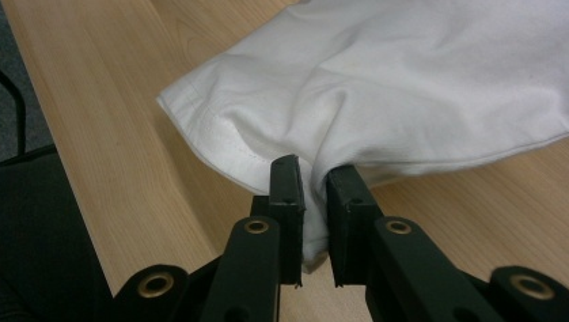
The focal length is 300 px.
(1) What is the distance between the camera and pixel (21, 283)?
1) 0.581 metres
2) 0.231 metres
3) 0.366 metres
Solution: 2
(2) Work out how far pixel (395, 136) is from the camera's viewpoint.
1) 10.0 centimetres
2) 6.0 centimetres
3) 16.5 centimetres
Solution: 1
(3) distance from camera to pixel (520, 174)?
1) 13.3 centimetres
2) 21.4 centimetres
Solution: 2
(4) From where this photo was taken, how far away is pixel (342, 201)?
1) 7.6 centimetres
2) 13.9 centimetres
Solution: 1
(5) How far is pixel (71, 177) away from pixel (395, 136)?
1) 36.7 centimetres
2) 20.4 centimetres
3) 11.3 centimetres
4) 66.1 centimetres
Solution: 2
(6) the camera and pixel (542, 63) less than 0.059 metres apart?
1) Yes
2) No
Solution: 2
